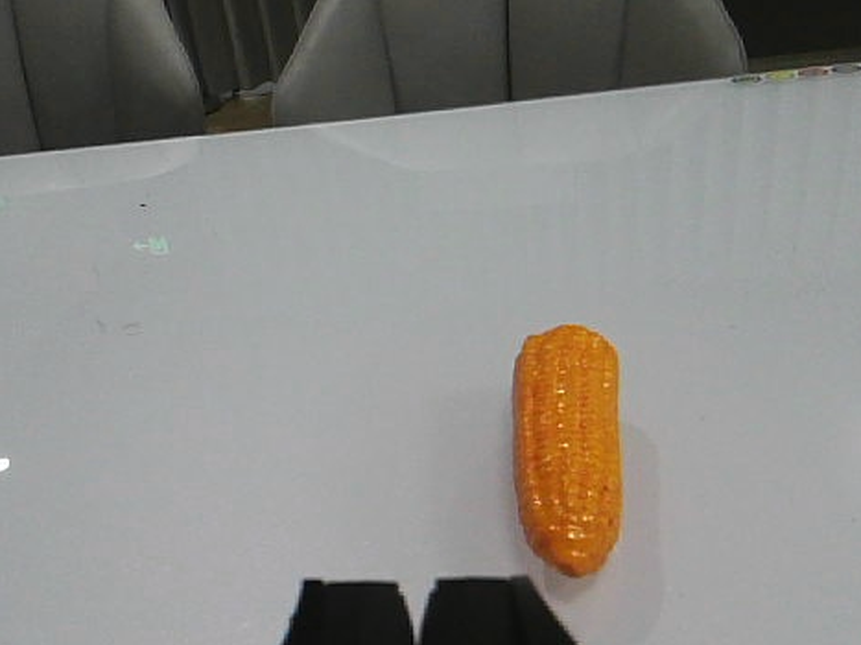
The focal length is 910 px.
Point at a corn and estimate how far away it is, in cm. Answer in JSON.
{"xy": [570, 448], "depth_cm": 33.9}
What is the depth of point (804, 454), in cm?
37.5
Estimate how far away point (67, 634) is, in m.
0.341
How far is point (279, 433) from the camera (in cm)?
43.7
